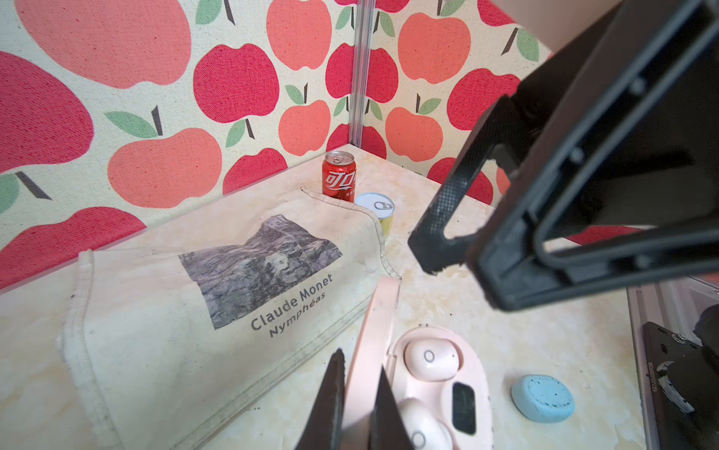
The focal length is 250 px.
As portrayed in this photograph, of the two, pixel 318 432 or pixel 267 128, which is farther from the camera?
pixel 267 128

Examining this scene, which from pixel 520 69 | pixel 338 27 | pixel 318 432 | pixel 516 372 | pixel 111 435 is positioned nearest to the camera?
pixel 318 432

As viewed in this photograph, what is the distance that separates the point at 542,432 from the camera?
27.4 cm

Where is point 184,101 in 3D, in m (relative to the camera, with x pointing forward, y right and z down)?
(0.456, -0.309, -0.202)

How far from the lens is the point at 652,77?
0.060 m

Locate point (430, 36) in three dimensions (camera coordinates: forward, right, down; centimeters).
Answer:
(61.3, 18.4, -41.9)

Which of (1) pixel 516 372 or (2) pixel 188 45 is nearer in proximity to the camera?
(1) pixel 516 372

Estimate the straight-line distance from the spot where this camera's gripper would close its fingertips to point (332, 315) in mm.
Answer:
256

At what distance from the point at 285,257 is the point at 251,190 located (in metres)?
0.312

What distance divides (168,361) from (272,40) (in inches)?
22.65

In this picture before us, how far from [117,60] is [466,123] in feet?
2.260

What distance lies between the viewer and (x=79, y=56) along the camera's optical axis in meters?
0.342

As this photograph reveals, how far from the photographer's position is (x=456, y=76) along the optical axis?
61.1 centimetres

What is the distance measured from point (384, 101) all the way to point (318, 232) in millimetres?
537

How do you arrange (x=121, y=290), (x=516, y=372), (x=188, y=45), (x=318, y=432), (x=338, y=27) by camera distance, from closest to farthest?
(x=318, y=432) < (x=121, y=290) < (x=516, y=372) < (x=188, y=45) < (x=338, y=27)

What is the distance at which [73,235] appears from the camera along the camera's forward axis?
40.4 cm

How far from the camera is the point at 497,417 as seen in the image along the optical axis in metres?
0.280

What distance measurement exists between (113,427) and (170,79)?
1.510 ft

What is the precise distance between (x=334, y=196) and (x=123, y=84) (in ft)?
1.196

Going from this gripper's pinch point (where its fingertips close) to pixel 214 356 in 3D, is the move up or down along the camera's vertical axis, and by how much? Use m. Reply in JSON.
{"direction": "down", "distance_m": 0.071}

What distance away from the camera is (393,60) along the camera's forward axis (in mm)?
696

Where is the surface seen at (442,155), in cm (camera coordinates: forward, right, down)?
(71.0, 24.7, -17.3)

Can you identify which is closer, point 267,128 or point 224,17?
point 224,17

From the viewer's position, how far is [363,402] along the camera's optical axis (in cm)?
7.0

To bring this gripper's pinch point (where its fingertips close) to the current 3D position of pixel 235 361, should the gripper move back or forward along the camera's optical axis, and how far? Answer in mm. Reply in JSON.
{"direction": "forward", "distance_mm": 155}

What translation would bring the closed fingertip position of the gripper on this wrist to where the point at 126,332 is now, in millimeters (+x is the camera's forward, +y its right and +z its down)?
(119, -195, 39)

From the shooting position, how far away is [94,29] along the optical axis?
344 mm
